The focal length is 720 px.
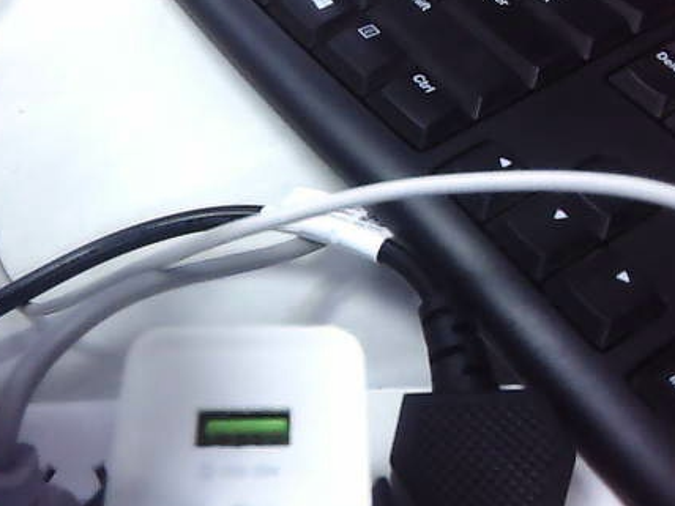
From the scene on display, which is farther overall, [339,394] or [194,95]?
[194,95]

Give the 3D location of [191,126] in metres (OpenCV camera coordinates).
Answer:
(-0.048, -0.042, 0.233)

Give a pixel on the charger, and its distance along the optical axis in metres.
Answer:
(240, 462), 0.092 metres

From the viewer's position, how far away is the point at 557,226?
0.550 feet

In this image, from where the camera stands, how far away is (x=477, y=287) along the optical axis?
0.168 meters

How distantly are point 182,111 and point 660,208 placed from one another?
0.149 m

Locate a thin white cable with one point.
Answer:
(557, 182)

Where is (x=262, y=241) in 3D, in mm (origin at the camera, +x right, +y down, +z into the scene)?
(-21, -3, 200)

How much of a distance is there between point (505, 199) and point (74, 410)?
0.400 feet

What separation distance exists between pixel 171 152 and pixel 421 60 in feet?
0.283

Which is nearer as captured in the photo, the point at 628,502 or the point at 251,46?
the point at 628,502

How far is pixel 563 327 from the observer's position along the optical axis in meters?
0.158

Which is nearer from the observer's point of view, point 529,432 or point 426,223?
point 529,432

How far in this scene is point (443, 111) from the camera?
18.6 centimetres

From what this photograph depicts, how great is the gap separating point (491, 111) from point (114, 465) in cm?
13.3

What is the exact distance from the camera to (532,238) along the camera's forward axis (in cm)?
16.7

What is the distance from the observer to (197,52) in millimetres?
249

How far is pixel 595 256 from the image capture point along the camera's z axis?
165 mm

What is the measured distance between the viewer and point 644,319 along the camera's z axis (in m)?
0.158
